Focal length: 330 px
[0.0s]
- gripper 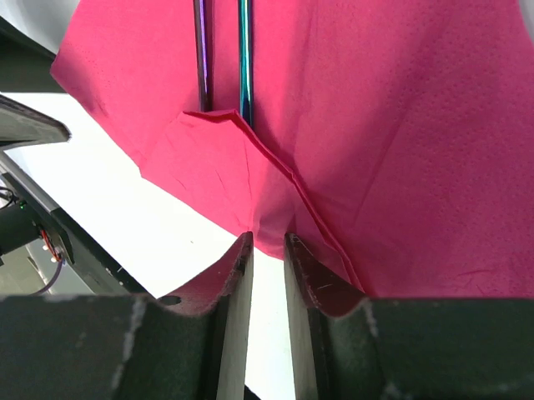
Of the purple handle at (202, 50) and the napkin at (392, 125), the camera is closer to the napkin.
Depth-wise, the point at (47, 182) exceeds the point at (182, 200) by 198 mm.
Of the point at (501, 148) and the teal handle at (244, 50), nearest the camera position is the point at (501, 148).
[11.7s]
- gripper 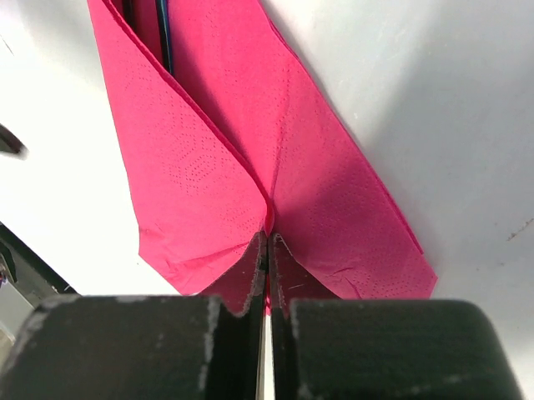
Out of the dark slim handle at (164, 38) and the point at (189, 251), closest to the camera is the dark slim handle at (164, 38).
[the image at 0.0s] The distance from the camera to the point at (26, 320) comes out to 33 mm.
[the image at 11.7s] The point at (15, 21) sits 202 mm from the camera.
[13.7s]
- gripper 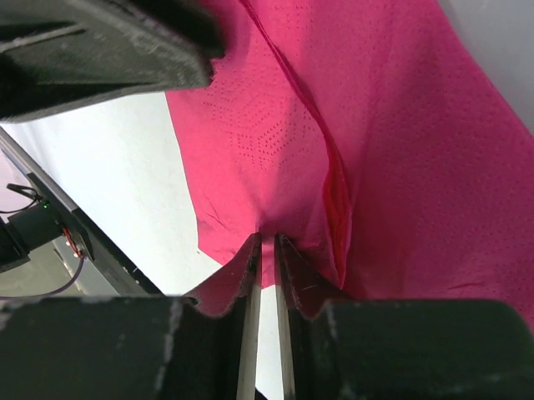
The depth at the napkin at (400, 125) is 100 mm.
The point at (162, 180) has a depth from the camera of 234 mm.
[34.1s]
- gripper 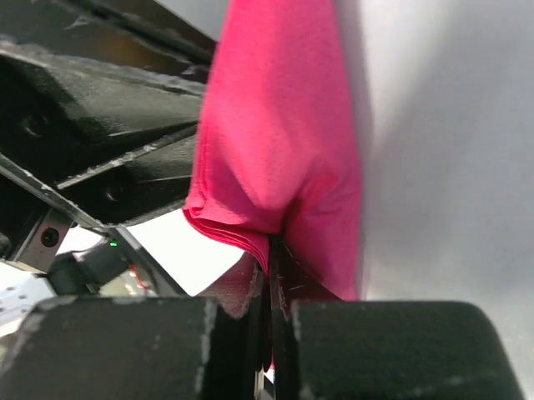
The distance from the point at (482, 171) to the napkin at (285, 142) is 57 mm.
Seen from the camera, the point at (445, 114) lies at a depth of 90 mm.
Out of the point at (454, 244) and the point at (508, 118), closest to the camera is the point at (508, 118).
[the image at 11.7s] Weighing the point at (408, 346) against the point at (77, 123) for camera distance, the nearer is the point at (408, 346).
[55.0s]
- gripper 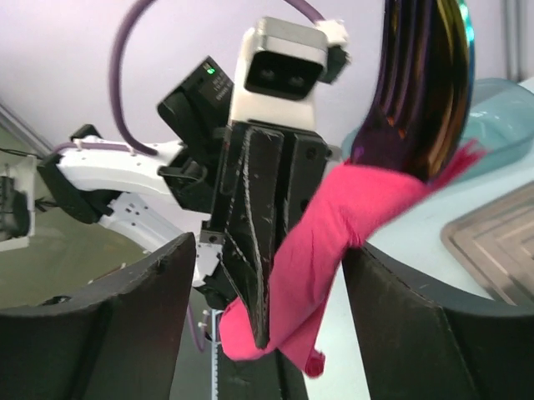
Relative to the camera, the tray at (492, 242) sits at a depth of 516 mm.
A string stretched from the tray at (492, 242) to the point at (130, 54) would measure 738 mm.
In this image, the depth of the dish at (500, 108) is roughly 674 mm.
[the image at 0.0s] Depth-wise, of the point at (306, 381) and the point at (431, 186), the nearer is the point at (306, 381).
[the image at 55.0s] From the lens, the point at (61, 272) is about 2302 mm away.
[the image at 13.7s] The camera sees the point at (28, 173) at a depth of 566 mm.
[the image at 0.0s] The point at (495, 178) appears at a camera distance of 98 mm.
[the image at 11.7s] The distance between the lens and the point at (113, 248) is 278 mm.
